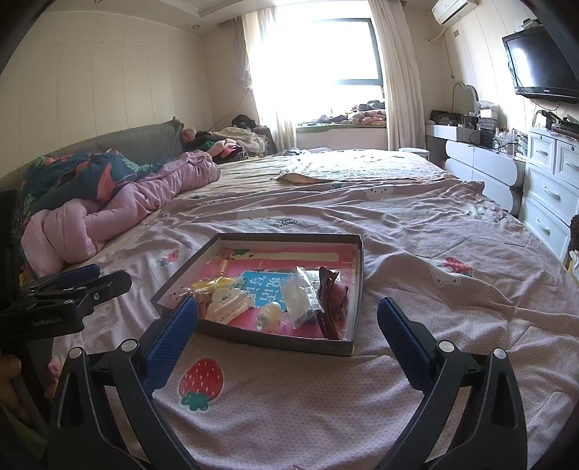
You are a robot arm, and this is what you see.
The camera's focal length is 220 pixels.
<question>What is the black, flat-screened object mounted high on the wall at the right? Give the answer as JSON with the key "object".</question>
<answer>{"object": "television"}</answer>
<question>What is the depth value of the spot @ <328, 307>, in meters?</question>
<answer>0.262 metres</answer>
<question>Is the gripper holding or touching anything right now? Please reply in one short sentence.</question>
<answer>No, the gripper's jaws are open and nothing is between them.</answer>
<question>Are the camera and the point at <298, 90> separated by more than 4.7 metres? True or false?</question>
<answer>false</answer>
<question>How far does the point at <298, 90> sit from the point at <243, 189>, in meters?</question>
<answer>2.525 metres</answer>
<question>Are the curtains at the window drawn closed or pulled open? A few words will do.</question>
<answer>Pulled open</answer>
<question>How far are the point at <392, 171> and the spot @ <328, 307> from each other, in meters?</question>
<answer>0.859 metres</answer>
